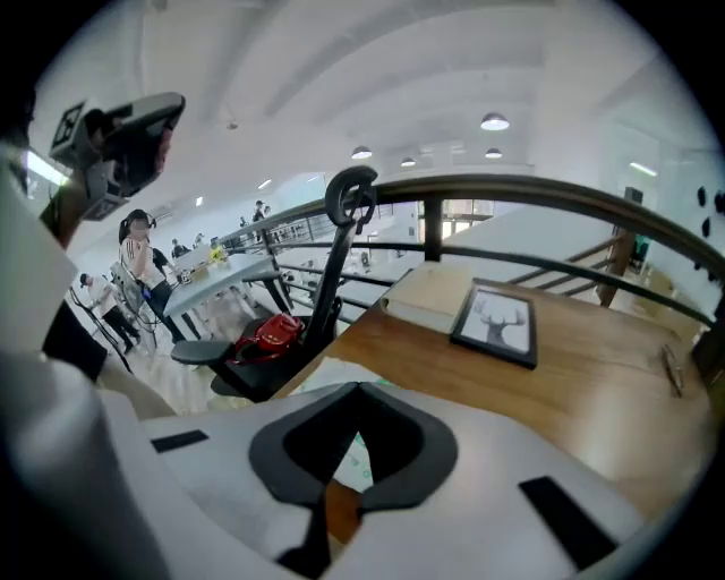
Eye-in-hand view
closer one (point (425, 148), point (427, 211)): point (427, 211)
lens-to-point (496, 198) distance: 0.361 m
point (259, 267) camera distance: 1.082 m
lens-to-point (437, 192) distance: 0.447 m
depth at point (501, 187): 0.333 m
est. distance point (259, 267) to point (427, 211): 1.095 m
